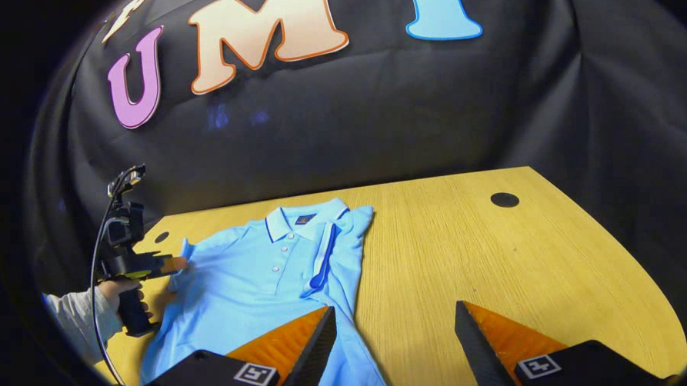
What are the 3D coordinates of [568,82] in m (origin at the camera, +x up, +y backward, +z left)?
(0.361, -0.381, -0.574)

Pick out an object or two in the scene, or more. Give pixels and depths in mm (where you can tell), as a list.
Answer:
- button placket (280,260): 369 mm
- pale sleeve (72,314)

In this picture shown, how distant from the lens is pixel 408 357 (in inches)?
7.35

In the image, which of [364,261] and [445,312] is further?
[364,261]

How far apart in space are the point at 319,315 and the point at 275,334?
0.106 feet

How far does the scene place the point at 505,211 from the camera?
349 mm

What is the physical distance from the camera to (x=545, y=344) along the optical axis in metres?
0.060

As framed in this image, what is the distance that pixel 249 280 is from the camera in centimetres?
34.2

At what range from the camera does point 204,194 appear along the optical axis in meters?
0.591

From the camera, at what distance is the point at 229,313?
0.283 m

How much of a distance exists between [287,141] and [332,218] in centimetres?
21.7

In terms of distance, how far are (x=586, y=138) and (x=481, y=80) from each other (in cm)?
42.2

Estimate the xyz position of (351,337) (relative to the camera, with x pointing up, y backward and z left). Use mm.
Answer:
(-169, -216, 0)

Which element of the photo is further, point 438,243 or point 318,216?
point 318,216

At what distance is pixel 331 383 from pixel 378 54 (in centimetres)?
57.5

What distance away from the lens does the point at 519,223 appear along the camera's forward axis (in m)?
0.314

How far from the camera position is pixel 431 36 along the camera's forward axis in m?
0.379

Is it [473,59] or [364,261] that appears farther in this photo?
[473,59]
